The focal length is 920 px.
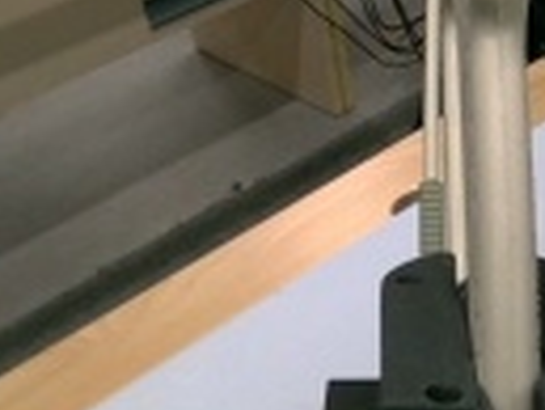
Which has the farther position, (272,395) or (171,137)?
(171,137)

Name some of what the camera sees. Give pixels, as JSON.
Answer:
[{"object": "bar", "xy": [492, 192]}]

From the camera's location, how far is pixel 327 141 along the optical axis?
6.200ft

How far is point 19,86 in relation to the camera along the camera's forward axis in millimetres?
1570

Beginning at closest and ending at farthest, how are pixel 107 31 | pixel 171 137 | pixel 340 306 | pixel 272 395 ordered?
1. pixel 272 395
2. pixel 340 306
3. pixel 107 31
4. pixel 171 137

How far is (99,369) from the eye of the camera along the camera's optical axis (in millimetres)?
604

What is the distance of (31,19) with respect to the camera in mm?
1538

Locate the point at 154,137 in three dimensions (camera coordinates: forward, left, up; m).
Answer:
(2.042, 0.248, 0.143)

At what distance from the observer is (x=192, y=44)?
7.805 feet

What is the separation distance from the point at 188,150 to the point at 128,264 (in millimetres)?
371

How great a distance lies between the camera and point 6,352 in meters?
1.557

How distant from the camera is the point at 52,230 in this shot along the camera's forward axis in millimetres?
1822

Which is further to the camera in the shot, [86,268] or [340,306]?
[86,268]

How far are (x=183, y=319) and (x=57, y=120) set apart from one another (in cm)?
163.1

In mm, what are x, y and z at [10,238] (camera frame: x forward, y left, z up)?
(1823, 493, -68)

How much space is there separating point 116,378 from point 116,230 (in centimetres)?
120.4

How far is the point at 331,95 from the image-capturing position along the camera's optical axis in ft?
6.397

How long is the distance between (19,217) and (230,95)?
547mm
